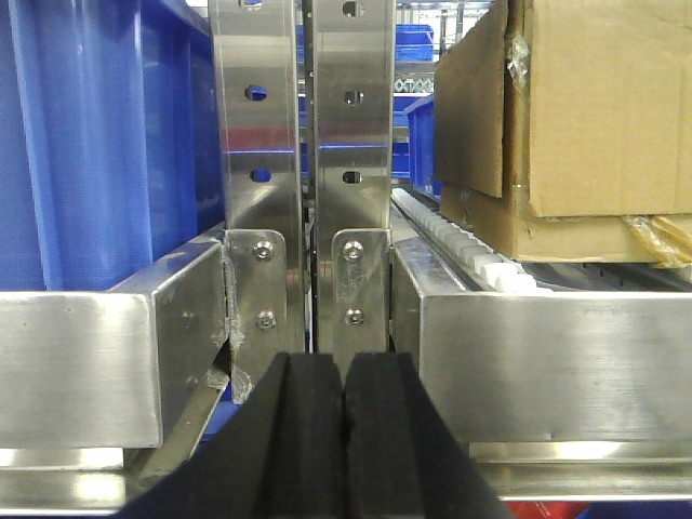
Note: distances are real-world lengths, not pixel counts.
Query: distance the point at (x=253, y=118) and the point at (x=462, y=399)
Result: 7.6 inches.
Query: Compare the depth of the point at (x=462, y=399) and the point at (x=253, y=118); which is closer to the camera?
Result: The point at (x=462, y=399).
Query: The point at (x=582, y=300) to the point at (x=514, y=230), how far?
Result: 5.3 inches.
